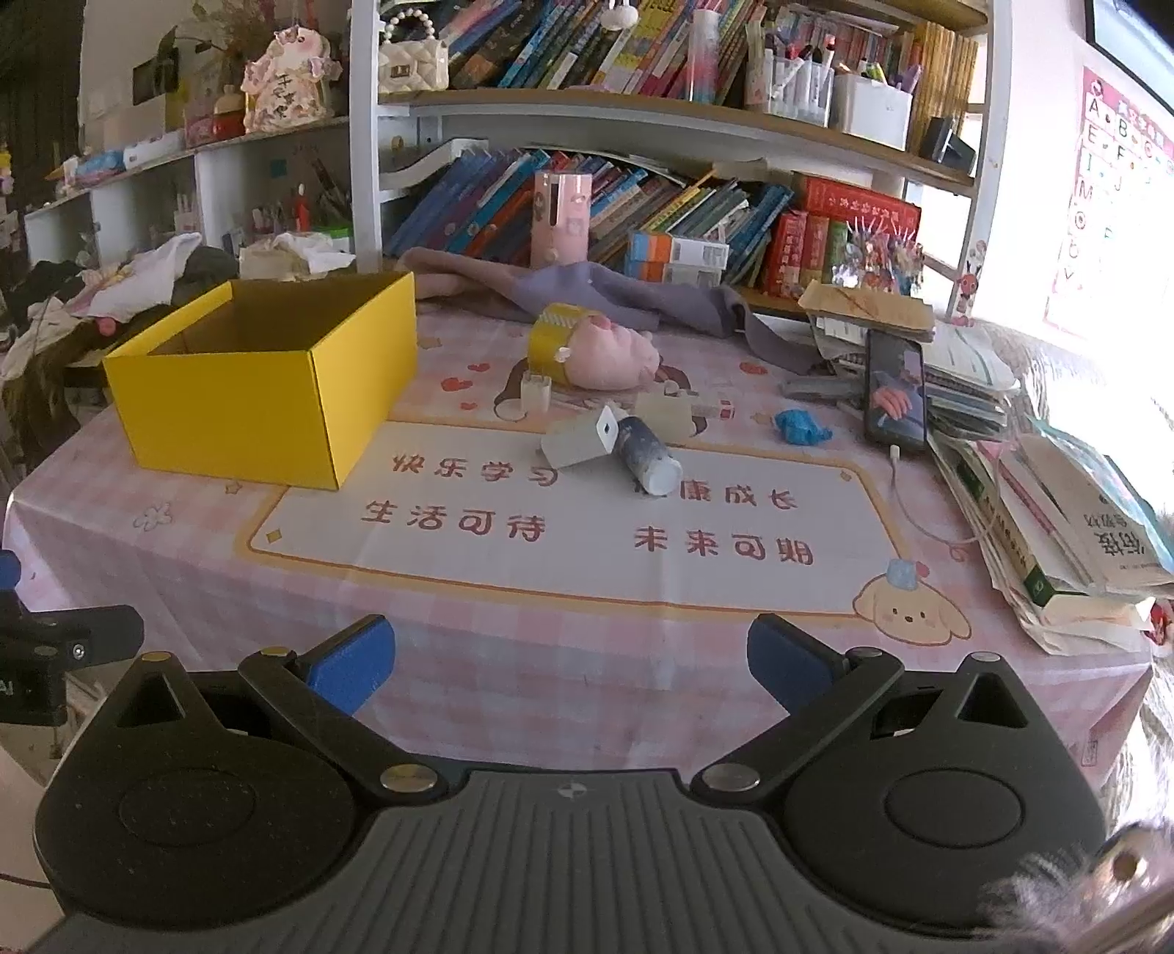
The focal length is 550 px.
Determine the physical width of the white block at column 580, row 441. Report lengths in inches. roughly 1.4 in
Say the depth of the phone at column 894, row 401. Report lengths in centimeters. About 51.5 cm.
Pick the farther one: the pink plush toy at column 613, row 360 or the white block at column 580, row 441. The pink plush toy is deeper.
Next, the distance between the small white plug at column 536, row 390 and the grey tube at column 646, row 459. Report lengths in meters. Straight line: 0.146 m.
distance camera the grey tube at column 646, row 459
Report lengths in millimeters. The depth is 416 mm.
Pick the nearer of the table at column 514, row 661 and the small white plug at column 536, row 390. The table is closest.
